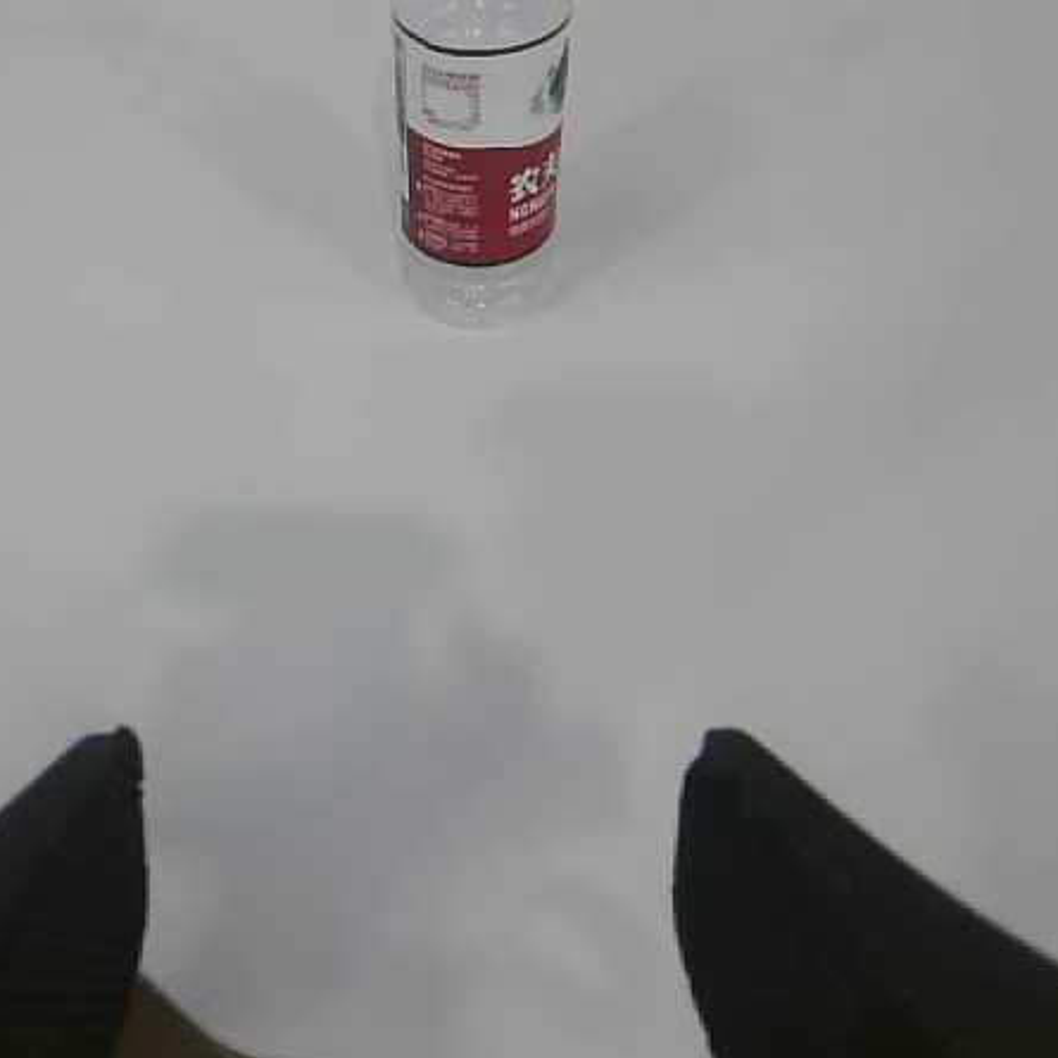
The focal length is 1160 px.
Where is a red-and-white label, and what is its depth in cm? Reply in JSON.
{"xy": [481, 112], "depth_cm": 40.9}
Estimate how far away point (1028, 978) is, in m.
0.075
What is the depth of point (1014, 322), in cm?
47.8
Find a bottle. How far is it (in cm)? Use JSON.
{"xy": [481, 65], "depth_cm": 39.4}
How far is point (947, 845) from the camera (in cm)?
34.8
